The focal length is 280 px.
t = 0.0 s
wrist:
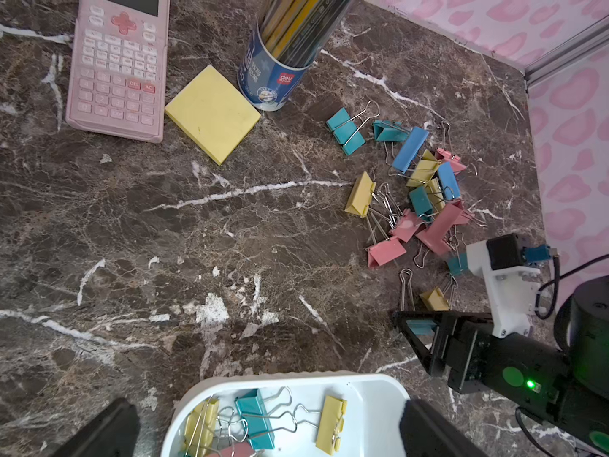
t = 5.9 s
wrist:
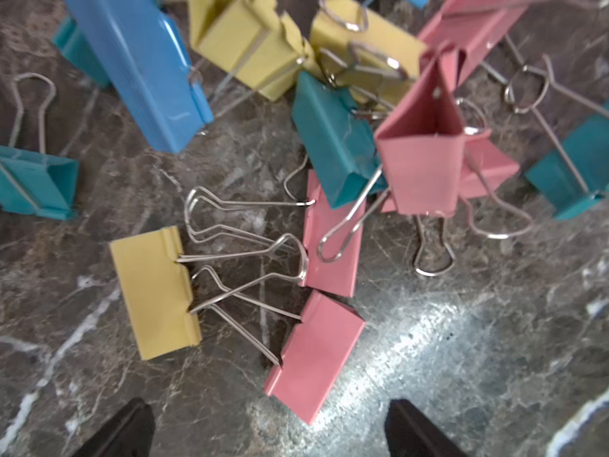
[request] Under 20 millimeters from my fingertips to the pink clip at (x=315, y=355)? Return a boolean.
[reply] false
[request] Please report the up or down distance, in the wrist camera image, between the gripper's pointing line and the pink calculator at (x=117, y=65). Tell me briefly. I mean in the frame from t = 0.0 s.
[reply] Estimate: 115 millimeters up.
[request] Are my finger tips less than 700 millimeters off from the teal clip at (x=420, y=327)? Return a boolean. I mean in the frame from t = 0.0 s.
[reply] true
